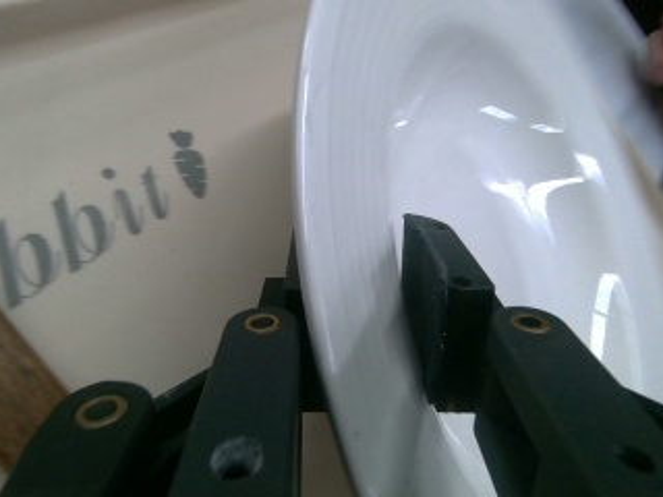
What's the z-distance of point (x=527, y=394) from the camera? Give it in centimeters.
5.9
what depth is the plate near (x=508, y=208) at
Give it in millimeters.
172
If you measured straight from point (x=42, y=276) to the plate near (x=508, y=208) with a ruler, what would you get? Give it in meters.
0.152
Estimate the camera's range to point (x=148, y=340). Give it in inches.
4.1
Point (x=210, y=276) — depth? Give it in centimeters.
11.7
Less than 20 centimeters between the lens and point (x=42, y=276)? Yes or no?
yes
